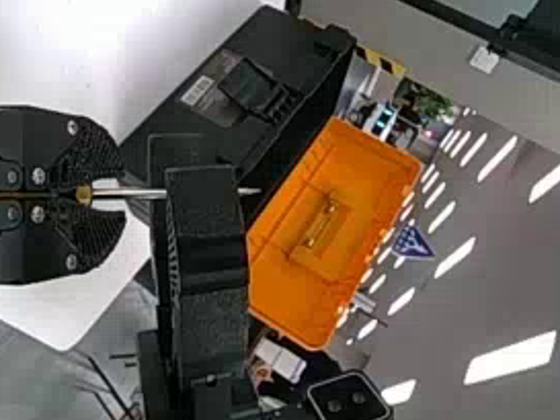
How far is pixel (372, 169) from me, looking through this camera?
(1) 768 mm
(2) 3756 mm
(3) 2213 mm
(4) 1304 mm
(1) 768 mm

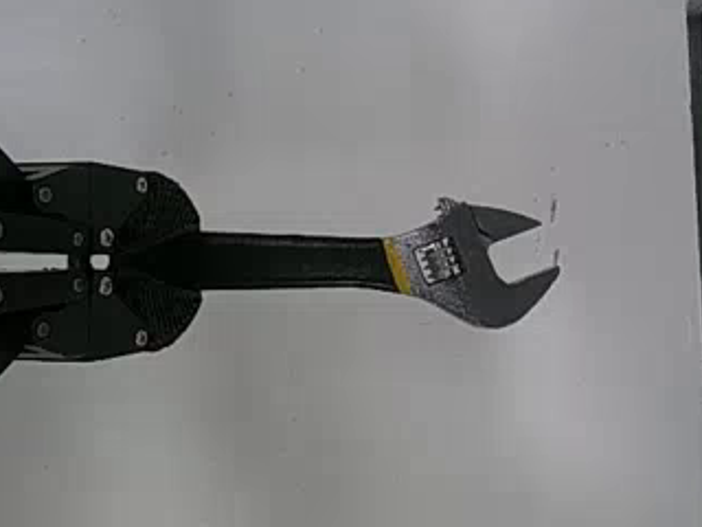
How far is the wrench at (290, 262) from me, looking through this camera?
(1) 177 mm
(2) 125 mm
(1) 177 mm

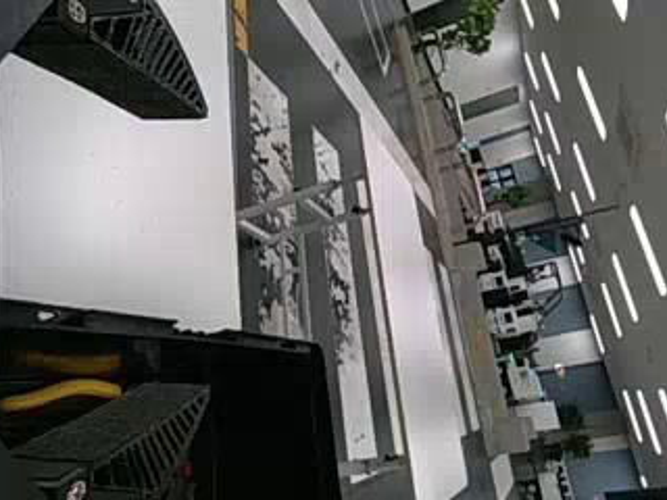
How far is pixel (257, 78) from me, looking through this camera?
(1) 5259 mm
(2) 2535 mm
(2) 2535 mm

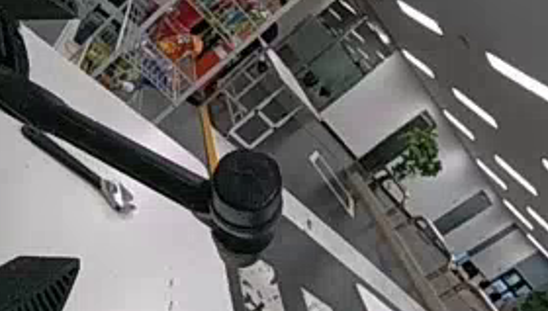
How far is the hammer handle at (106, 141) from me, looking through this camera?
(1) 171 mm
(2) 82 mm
(1) 171 mm

